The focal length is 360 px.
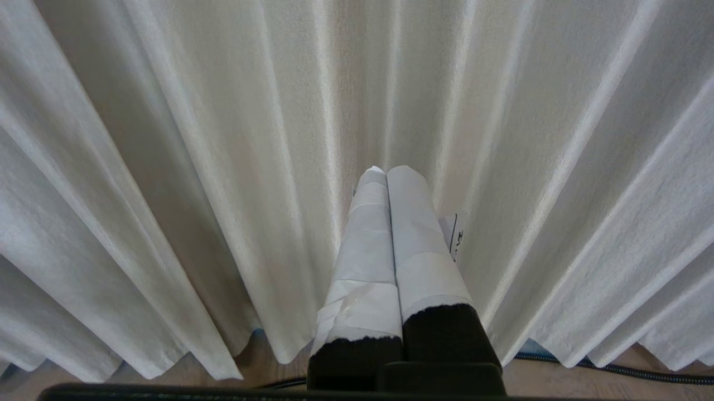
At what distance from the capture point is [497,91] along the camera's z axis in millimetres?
282

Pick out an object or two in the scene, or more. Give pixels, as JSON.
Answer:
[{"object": "black cable", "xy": [615, 370]}, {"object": "wooden floor", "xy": [642, 384]}]
